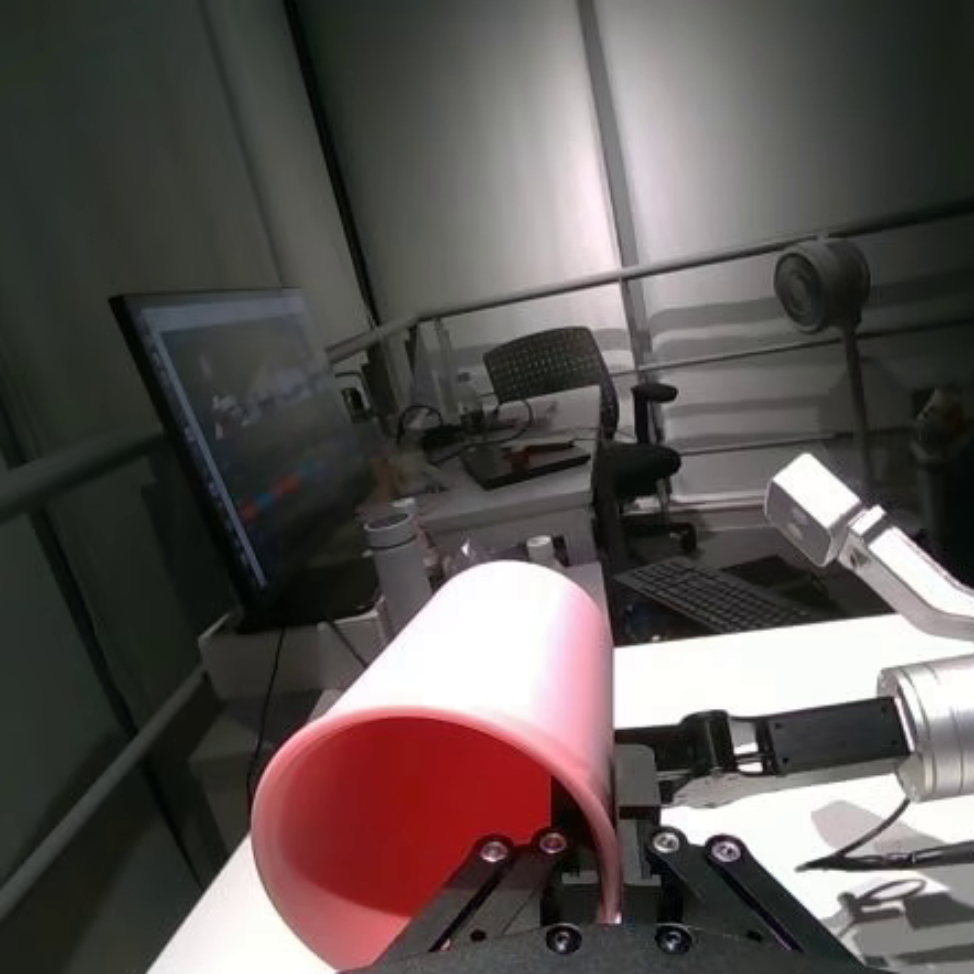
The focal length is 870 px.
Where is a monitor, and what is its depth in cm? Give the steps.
Position in the image: (234, 364)
Opposite edges: (204, 294), (314, 552)
Size in pixels = √((314 − 204)² + (552 − 294)²) = 280 px
Physical size ≈ 35.3 cm
Distance from the camera = focal length × physical size / size in pixels = 870 × 35.3 / 280 = 109.7 cm
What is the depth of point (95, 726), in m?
1.25
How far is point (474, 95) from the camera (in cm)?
287.3
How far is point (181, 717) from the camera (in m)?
1.29
